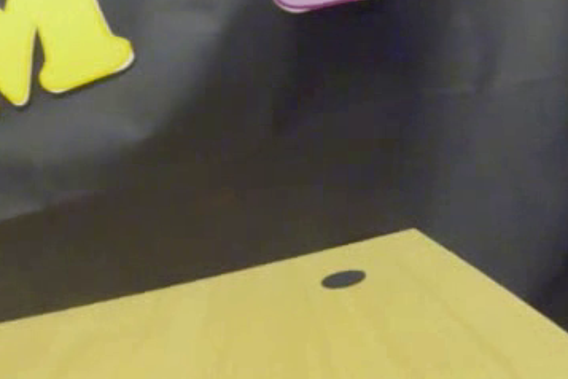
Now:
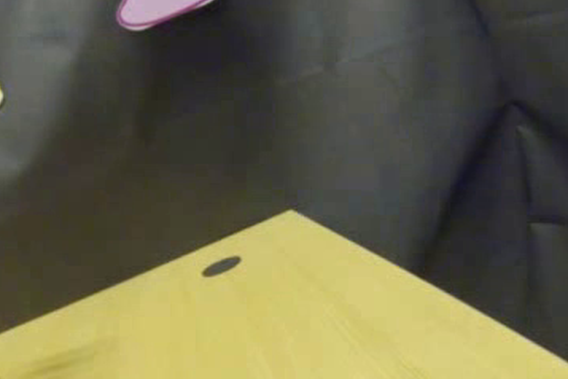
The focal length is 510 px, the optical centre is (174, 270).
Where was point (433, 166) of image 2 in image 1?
[566, 207]
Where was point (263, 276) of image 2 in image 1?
[380, 292]
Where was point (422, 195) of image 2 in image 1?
[552, 235]
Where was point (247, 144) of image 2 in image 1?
[388, 151]
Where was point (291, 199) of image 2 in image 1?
[420, 217]
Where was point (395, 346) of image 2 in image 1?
out of view
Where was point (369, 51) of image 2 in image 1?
[525, 77]
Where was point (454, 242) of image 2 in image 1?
out of view
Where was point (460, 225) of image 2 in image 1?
out of view
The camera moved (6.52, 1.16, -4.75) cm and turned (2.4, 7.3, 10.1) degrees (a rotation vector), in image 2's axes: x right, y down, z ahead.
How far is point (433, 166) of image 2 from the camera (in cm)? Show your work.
In image 1: (566, 207)
Lens distortion: too large to triangulate
Estimated depth ≈ 66.2 cm
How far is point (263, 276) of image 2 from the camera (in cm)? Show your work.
In image 1: (380, 292)
Lens distortion: too large to triangulate
Estimated depth ≈ 55.4 cm
